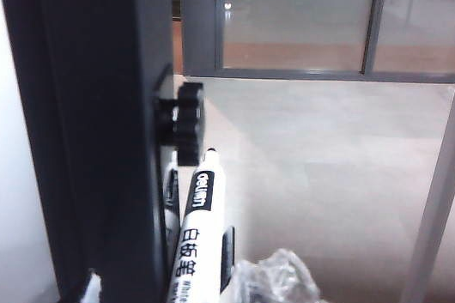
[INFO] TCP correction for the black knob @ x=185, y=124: Right 0.004 m, up 0.033 m.
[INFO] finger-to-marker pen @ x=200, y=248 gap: 0.022 m.
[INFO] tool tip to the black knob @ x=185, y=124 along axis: 0.016 m.
